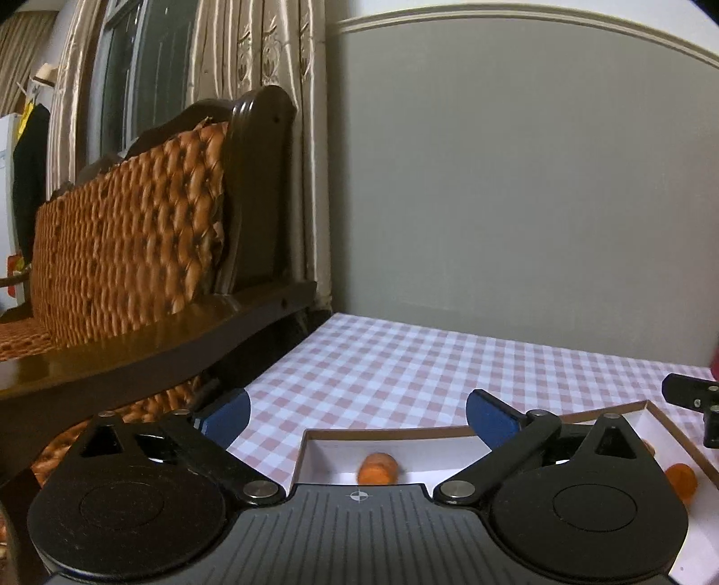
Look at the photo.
Prompt: Camera-to-point <476, 158> range in m? Tell me briefly.
Response: It's about 0.463 m away.

Prompt: Say the depth of point <158, 172>. Report lengths in m. Tell me briefly.
Response: Roughly 0.507 m from the viewpoint.

Prompt: Let me know the depth of point <395, 173>. Report lengths in m. Tell me briefly.
Response: Estimated at 0.527 m.

Prompt: Is point <353, 135> more in the foreground than point <556, 196>?
Response: No

